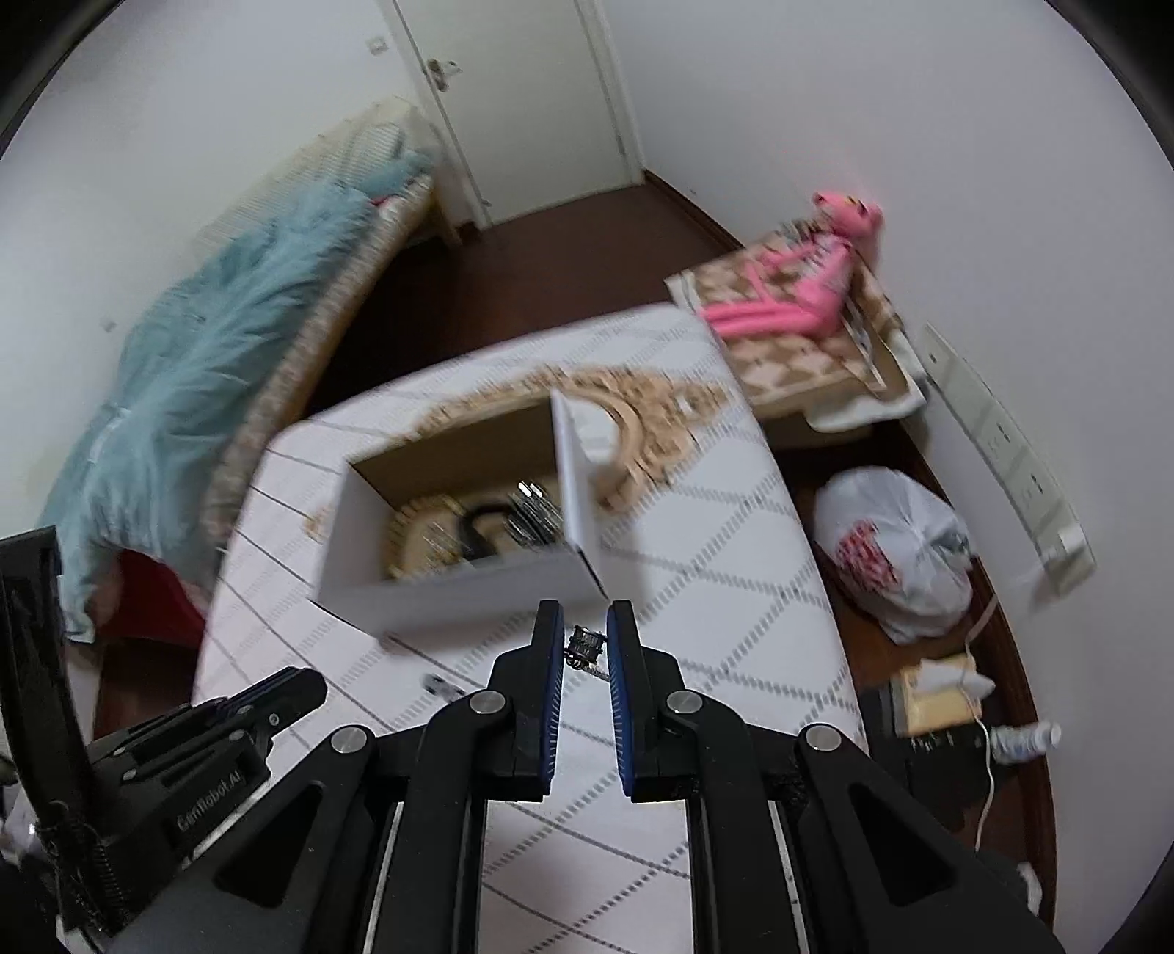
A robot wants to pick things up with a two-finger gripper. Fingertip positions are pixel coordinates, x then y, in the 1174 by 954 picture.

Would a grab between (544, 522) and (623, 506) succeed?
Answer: Yes

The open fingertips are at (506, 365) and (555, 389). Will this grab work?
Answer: No

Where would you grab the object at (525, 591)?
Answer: [[401, 641], [423, 572]]

